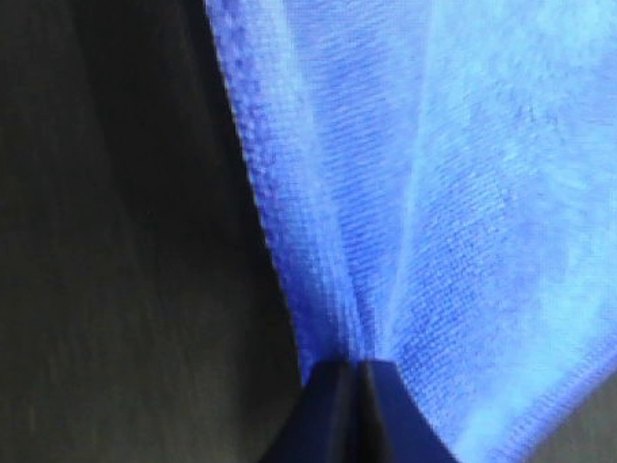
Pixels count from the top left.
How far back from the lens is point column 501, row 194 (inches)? ~6.8 in
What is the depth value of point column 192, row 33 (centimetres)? ~13.6 cm
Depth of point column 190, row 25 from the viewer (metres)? ~0.136 m
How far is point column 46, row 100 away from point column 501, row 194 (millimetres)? ~109 mm
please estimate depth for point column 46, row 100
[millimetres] ~127 mm
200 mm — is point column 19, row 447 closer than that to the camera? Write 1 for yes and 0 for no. 1
